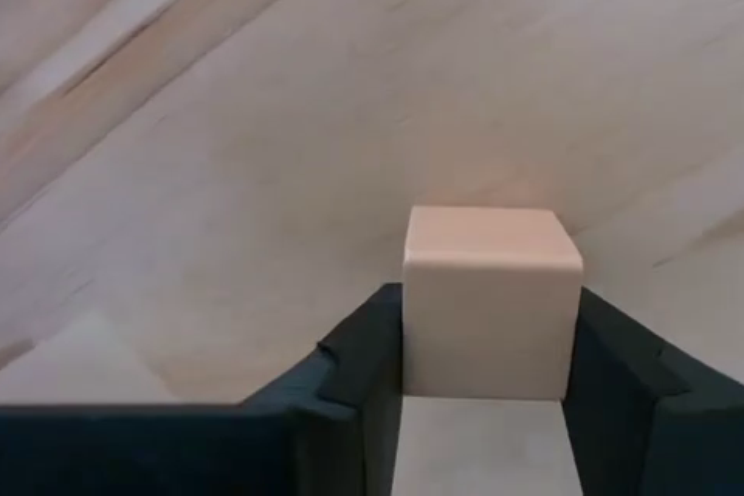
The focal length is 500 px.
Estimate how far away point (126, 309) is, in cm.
12.4
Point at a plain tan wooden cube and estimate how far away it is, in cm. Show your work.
Location: (493, 270)
Edge pixels: (404, 301), (577, 306)
Apparent size = √((577 − 404)² + (306 − 301)²) = 173 px
Physical size ≈ 3.0 cm
Distance from the camera = focal length × physical size / apparent size = 500 × 3.0 / 173 = 8.7 cm
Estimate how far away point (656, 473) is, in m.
0.062
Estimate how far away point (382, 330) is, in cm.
8.0
